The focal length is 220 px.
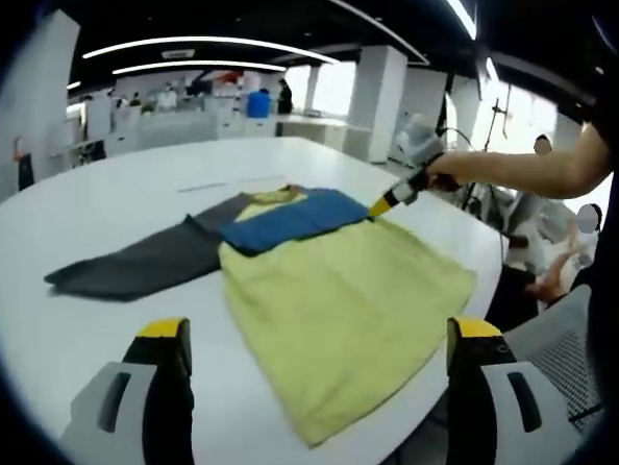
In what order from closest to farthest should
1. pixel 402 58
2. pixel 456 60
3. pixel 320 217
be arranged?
1. pixel 320 217
2. pixel 456 60
3. pixel 402 58

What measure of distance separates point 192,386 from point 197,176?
518mm

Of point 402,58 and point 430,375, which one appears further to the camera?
point 402,58

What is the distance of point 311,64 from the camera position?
5.085 m

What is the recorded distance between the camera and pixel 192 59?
409.1 cm

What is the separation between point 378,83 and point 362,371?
4.608 meters

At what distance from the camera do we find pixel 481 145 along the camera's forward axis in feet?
10.174

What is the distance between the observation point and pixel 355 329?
0.215m

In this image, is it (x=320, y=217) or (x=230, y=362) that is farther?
(x=320, y=217)

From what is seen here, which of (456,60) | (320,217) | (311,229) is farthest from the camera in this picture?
(456,60)

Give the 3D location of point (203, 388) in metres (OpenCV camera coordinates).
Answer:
(-0.091, 0.132, 0.137)

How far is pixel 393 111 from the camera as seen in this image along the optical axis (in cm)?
387.1

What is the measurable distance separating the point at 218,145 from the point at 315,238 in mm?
769

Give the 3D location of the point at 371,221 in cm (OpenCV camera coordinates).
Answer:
(12.3, -2.2, 42.9)

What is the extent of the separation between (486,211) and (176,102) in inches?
253.56

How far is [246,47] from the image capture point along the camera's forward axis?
4.163 m

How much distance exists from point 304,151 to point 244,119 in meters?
1.696

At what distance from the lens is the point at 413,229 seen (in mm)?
426

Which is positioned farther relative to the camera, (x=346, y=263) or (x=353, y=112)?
(x=353, y=112)

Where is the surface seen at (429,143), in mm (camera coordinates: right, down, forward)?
(192, -143, 297)

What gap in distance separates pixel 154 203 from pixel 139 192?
0.337ft

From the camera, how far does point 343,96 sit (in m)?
4.762

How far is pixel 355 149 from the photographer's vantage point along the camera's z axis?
13.447ft
